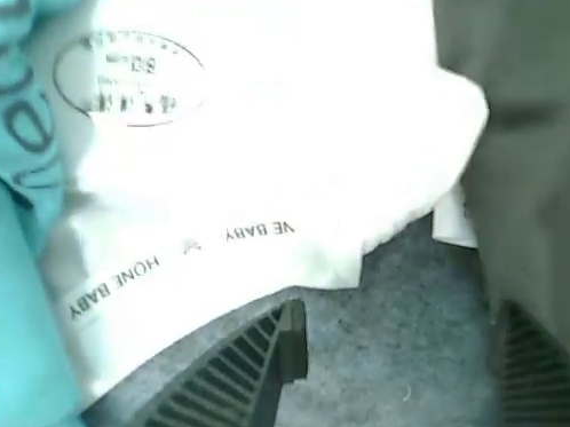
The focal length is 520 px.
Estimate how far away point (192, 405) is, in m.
0.091
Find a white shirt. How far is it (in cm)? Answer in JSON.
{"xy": [258, 125], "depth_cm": 11.9}
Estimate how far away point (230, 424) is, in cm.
8.8
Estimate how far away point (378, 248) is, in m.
0.146
